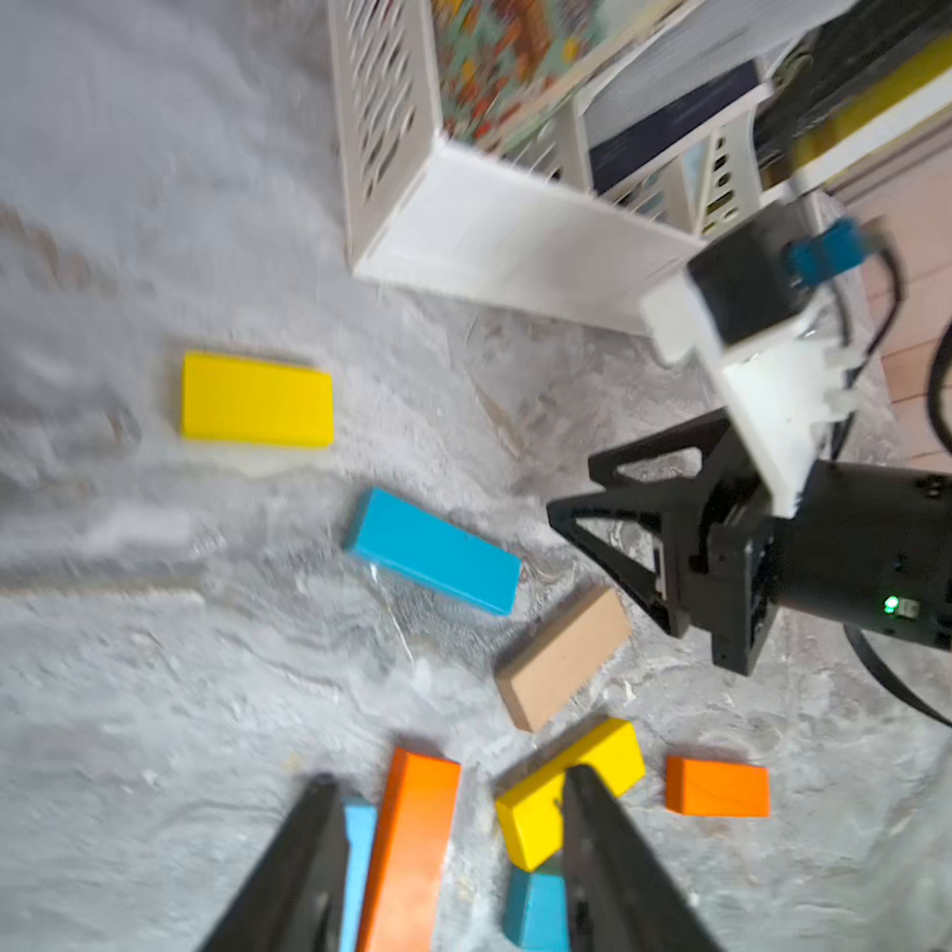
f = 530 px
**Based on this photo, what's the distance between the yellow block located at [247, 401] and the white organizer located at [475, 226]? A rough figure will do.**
12 cm

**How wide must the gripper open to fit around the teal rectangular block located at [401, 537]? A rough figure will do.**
3 cm

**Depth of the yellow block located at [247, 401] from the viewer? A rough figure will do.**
22 cm

